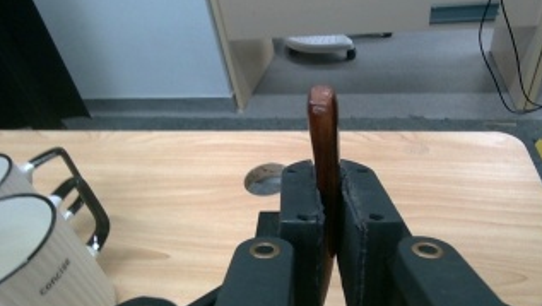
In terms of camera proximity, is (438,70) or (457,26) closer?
(457,26)

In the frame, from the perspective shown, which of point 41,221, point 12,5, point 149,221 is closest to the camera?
point 41,221

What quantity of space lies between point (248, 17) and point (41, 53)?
77.9 cm

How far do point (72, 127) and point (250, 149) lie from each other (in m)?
1.515

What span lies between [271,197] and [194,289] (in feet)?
0.359

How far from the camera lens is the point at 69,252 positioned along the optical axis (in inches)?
9.23

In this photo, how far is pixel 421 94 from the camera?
1525 millimetres

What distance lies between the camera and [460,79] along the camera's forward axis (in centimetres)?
156.9

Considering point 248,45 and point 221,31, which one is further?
point 248,45

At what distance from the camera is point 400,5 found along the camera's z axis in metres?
1.259

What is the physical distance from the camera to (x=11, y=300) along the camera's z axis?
20.4 cm

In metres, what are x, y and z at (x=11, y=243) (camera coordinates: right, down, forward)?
(-0.176, 0.062, 0.259)

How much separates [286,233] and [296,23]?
55.78 inches

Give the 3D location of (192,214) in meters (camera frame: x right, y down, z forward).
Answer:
(-0.074, 0.058, 0.353)

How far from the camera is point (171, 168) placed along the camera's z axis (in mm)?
418

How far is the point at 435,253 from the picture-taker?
0.067 metres

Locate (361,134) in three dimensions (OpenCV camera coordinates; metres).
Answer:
(0.101, -0.021, 0.409)

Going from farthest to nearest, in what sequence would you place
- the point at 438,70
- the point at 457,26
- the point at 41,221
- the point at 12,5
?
the point at 438,70 > the point at 12,5 > the point at 457,26 > the point at 41,221

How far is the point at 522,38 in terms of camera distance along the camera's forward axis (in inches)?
49.19

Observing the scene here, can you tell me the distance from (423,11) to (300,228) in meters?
1.374

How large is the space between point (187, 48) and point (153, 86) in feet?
0.899

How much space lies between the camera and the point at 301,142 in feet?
1.359

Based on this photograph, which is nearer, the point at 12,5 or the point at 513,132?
the point at 513,132
